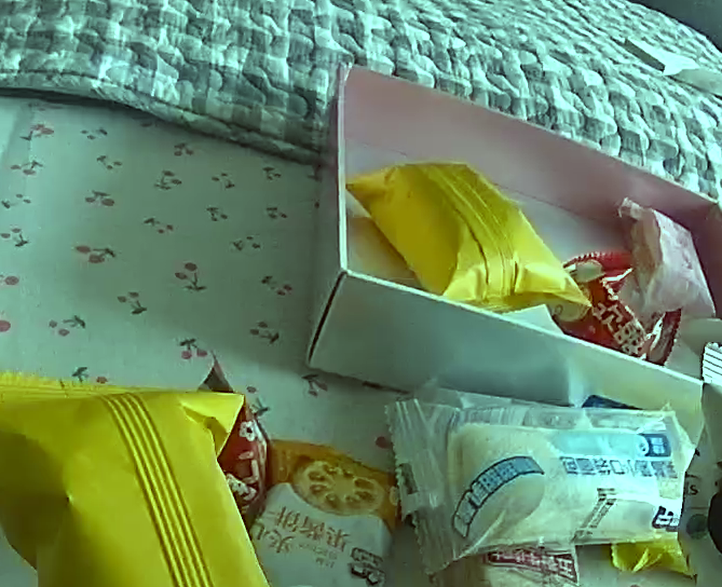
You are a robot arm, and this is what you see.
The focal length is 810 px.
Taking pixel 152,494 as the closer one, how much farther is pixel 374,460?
16.4 centimeters
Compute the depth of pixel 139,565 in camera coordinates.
11.5 centimeters
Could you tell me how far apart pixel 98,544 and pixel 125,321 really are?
19.9 centimeters
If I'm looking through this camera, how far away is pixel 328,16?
49.1 centimeters
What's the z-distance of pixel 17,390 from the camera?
13.5 centimeters
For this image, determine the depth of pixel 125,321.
30.5 centimeters
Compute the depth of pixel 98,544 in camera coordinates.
11.5 centimeters
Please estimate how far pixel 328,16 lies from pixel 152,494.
42.2 centimeters
